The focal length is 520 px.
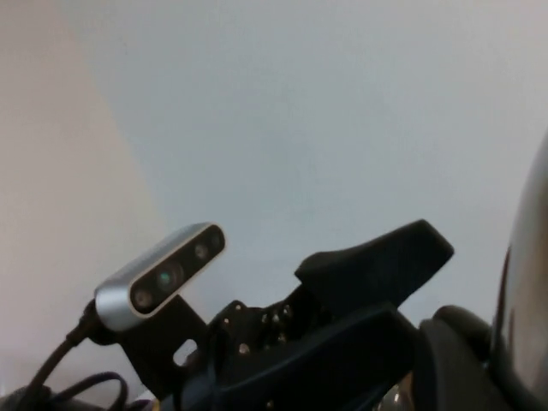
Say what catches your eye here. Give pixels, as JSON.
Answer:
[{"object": "lid", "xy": [531, 283]}]

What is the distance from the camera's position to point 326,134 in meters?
0.821

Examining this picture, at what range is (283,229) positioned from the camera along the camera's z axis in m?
0.914

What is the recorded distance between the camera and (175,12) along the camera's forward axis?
2.822 feet

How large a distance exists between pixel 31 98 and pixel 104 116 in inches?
5.28

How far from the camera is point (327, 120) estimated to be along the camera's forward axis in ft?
2.665

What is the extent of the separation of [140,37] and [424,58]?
18.97 inches

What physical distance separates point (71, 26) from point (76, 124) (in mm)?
177

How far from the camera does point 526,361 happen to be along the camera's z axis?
10.5 centimetres

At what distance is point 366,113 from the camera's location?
782 millimetres

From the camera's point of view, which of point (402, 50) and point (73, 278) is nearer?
point (402, 50)

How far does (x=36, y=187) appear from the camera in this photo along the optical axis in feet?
3.063

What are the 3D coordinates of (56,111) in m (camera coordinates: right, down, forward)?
(-0.397, -0.194, 0.965)

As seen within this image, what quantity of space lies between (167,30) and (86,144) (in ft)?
0.905

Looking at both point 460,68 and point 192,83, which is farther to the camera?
point 192,83

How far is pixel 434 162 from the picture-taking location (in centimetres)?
76.0

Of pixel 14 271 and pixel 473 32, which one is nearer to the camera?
pixel 473 32

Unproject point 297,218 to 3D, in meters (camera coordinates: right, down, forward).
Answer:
(0.044, 0.003, 0.895)
